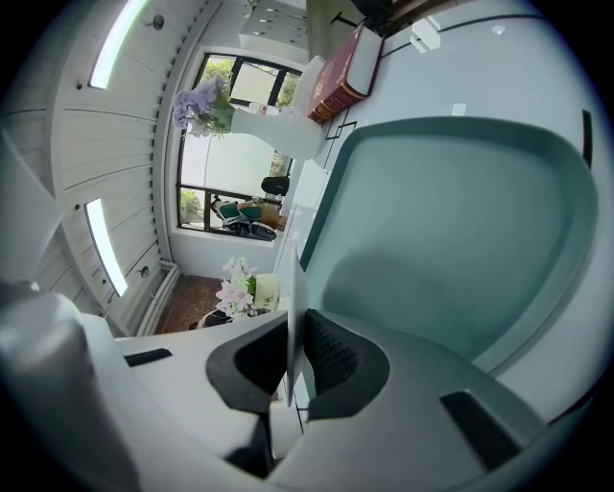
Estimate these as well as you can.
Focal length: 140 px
Am I right that the spot at [335, 347] is closer to the camera than the spot at [346, 223], or not? Write 1 for yes and 0 for no.
Answer:
1
I'd like to know the distance between the spot at [299, 116] and the spot at [335, 347]. [centimetres]
Answer:
It comes to 38.3 cm.
Tell me which of the spot at [299, 116] and the spot at [389, 205] sits nearer to the lens.
Answer:
The spot at [389, 205] is closer to the camera.
The spot at [389, 180] — depth? [centimetres]
Answer:
It's 12.4 cm away.
Camera-to-spot at [183, 297] range? [centimetres]
Answer:
It's roughly 251.2 cm from the lens.
